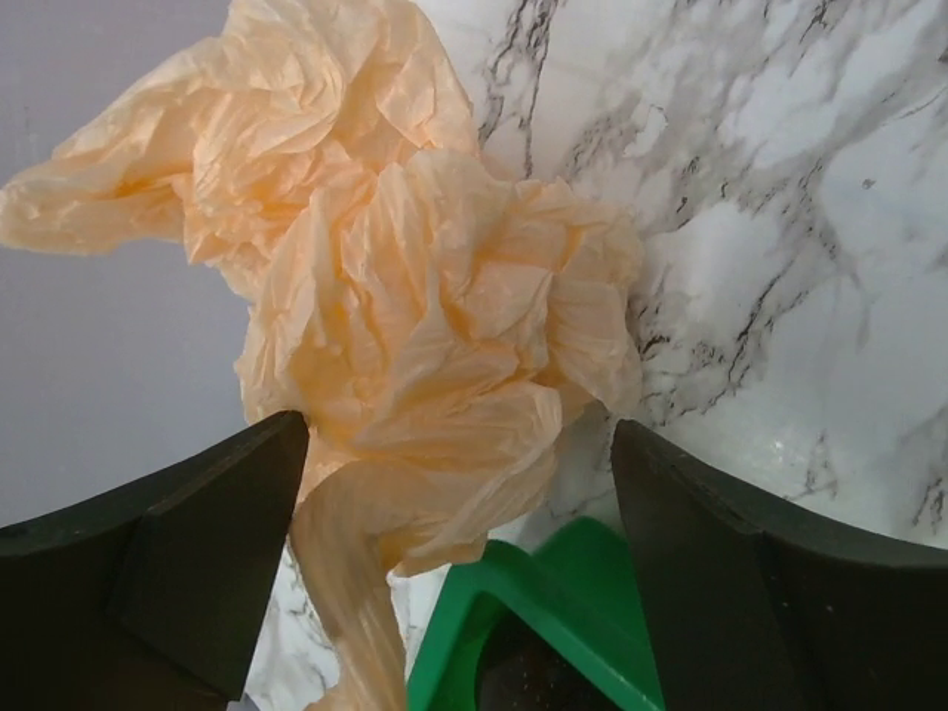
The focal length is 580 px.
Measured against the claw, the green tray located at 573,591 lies right.
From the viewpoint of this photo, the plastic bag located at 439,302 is 132 millimetres away.
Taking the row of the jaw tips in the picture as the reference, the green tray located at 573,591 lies below it.
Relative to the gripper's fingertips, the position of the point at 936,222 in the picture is higher.
